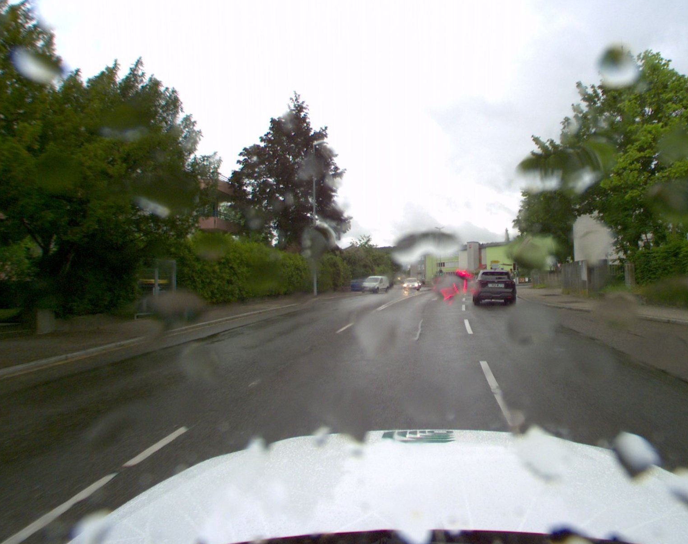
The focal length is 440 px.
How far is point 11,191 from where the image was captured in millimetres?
9505

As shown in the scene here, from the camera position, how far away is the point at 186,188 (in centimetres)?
1260

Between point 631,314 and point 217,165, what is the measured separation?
43.4 feet

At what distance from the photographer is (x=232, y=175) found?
3457 cm

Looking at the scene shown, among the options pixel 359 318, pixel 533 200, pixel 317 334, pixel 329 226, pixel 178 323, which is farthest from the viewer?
pixel 533 200

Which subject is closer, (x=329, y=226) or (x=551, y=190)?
(x=551, y=190)

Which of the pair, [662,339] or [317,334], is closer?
[662,339]

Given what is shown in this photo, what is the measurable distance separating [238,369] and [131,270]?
10.1 m

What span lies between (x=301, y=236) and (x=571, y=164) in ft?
63.7

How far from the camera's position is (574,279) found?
71.8 ft

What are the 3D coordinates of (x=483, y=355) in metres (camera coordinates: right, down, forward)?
(2.43, 1.43, 7.31)

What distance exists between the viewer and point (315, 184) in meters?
33.4

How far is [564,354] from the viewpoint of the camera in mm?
7097

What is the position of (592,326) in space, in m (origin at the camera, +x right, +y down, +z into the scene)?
(6.30, 1.37, 10.23)

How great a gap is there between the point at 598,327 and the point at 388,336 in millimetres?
5254

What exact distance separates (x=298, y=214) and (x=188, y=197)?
81.5ft

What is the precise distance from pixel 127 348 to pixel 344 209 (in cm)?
2651

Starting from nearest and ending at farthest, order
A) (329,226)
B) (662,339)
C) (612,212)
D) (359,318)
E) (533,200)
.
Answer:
(662,339) → (359,318) → (612,212) → (329,226) → (533,200)

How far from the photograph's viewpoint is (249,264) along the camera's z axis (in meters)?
24.1

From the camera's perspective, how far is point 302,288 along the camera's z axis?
1234 inches

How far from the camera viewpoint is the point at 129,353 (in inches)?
387

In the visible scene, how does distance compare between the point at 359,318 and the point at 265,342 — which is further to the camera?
the point at 359,318

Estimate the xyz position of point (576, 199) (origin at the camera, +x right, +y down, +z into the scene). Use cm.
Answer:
(1185, -367, 2058)
